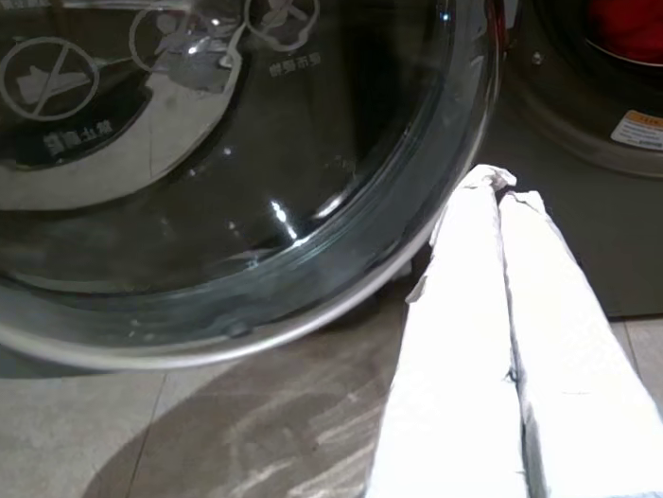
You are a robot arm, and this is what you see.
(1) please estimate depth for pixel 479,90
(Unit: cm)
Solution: About 48.1 cm.
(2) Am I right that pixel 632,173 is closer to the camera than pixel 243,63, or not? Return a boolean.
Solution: False
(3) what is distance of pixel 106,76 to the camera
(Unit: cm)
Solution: About 41.0 cm.
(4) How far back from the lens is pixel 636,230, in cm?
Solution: About 71.4 cm.
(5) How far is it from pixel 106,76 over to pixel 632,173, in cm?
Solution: About 53.2 cm.
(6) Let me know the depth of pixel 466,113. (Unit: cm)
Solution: About 48.7 cm.
